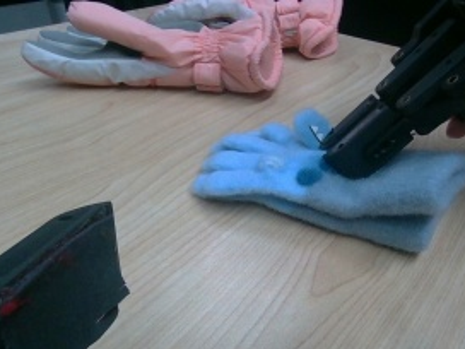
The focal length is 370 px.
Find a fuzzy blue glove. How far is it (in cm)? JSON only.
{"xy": [265, 168], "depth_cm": 19.2}
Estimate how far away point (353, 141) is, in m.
0.18
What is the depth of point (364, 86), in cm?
34.0
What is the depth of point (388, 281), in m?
0.16
